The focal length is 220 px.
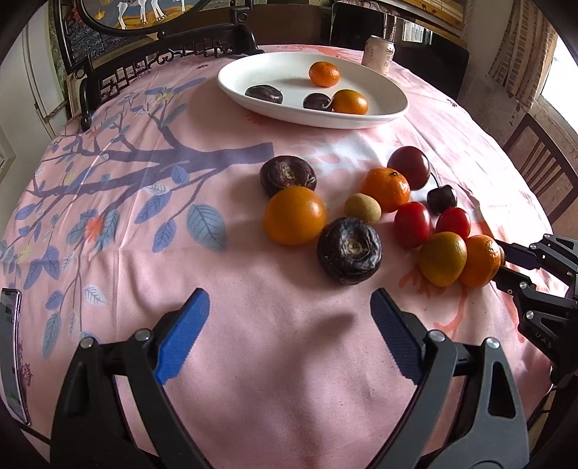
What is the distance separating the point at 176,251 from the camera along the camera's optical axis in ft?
0.44

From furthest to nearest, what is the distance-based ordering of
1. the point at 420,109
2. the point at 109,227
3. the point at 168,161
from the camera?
the point at 420,109, the point at 168,161, the point at 109,227

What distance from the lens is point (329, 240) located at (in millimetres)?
126

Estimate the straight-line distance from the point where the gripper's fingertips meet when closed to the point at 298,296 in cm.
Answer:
0.9

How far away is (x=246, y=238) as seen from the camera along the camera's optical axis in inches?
5.68

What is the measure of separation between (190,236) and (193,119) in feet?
0.52

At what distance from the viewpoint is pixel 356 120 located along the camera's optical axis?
7.06 inches

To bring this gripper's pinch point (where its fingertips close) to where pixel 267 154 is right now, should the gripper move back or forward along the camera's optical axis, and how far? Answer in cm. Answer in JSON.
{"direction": "forward", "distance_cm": 5.7}

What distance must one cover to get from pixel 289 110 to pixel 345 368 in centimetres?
19.9

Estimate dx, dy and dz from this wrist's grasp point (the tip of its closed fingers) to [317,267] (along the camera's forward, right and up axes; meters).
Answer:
(0.005, 0.018, 0.011)

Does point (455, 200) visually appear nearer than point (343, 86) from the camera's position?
Yes

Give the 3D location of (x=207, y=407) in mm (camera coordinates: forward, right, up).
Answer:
(85, -44, -97)

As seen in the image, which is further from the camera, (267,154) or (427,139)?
(427,139)

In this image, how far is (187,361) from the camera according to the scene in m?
0.10

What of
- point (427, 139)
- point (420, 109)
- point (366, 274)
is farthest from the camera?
point (420, 109)

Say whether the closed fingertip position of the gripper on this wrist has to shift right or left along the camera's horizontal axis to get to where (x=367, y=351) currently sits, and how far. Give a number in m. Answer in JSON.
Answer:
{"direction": "right", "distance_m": 0.046}

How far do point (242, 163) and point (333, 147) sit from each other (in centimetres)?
8.8

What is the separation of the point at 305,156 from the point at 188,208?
0.11 meters

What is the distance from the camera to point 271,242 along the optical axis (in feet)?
0.47

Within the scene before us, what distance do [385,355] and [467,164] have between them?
269 mm

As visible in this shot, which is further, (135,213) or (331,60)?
(331,60)

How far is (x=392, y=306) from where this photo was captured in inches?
3.55

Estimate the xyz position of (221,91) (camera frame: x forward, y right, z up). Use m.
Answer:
(0.250, -0.091, 0.186)

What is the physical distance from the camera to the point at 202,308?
0.10 meters

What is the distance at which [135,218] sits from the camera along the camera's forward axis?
0.477 ft

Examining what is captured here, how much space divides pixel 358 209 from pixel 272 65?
1.014 ft

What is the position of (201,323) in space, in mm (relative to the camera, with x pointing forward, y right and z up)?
(100, -45, -48)
